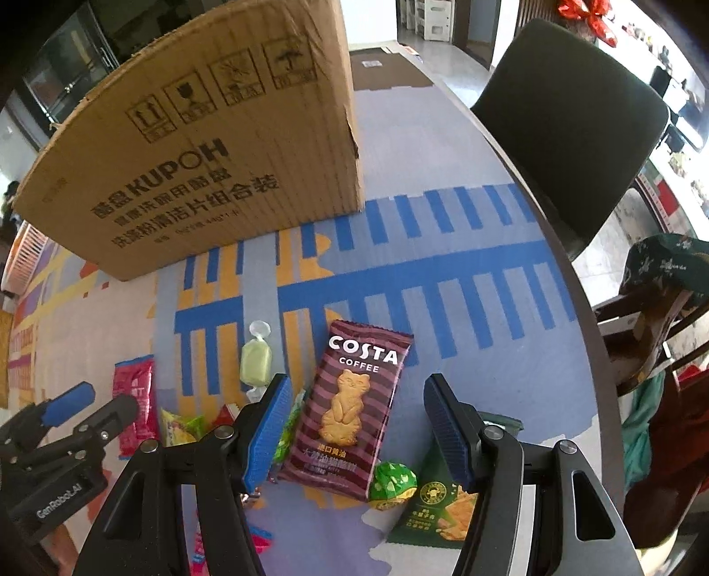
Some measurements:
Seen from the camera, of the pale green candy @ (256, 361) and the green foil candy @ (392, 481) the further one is the pale green candy.
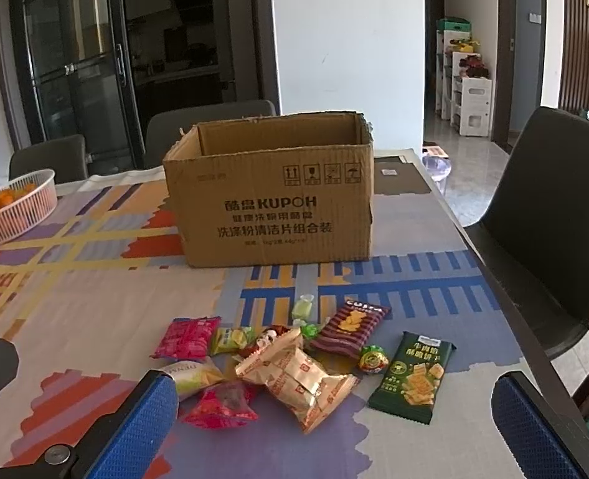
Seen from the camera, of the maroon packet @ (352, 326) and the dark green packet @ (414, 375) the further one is the maroon packet.
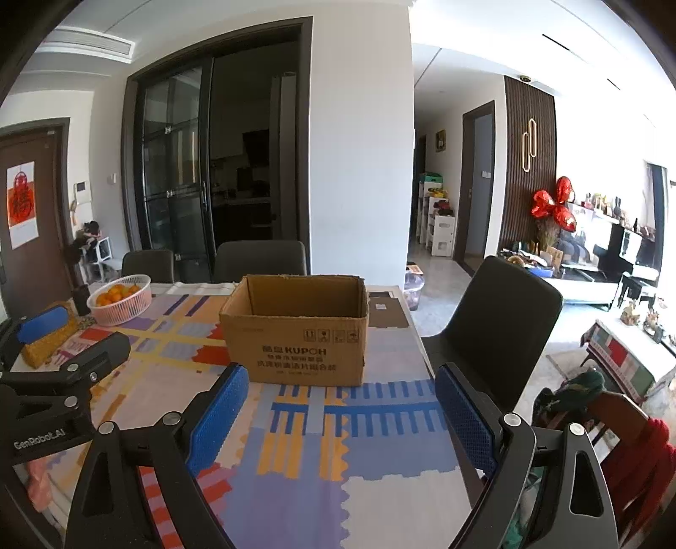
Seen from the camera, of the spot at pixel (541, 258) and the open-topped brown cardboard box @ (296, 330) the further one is the spot at pixel (541, 258).
